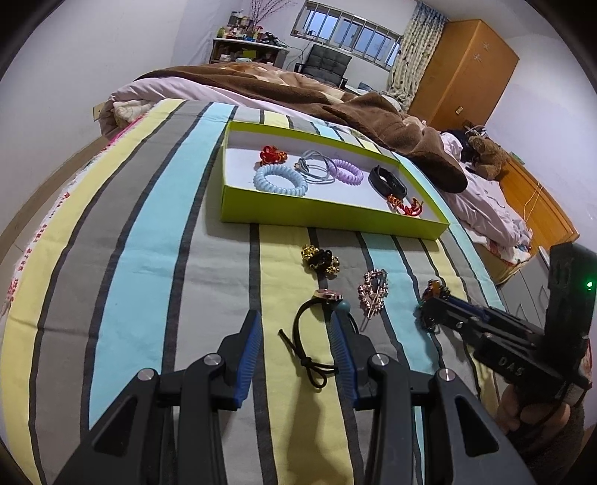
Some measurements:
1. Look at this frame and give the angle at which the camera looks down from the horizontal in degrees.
44
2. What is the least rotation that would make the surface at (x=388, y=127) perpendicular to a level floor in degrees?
56
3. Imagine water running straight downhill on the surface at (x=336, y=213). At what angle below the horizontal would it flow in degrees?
87
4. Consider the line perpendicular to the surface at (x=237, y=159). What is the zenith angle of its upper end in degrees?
1
